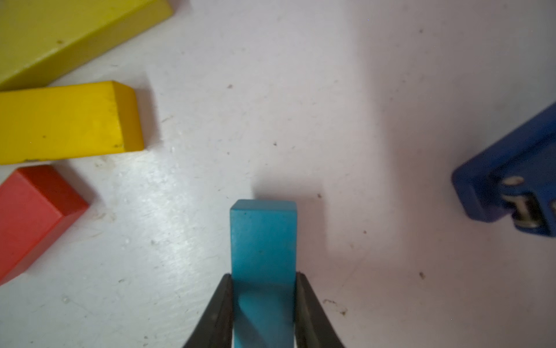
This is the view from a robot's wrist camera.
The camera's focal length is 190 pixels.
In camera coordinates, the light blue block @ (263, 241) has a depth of 3.4 inches.
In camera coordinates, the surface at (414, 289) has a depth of 4.9 inches.
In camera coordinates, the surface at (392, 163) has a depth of 4.3 inches.
